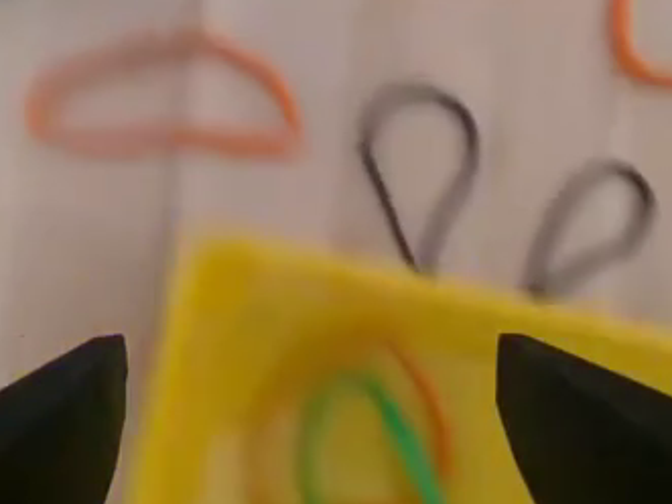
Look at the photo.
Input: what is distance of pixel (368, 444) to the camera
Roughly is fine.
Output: That's 20 centimetres.
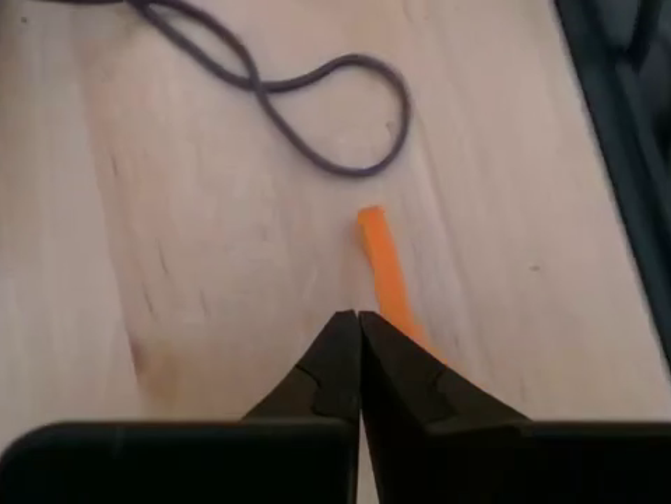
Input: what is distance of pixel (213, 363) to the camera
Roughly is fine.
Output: That's 12 centimetres.
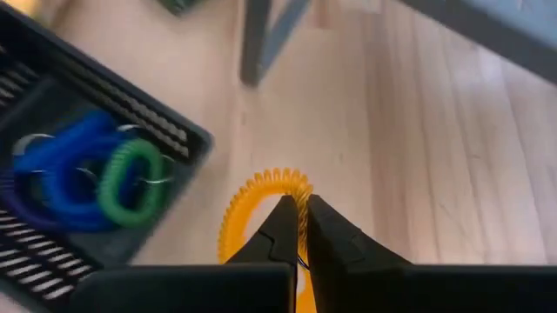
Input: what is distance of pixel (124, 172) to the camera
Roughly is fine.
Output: That's 17 centimetres.
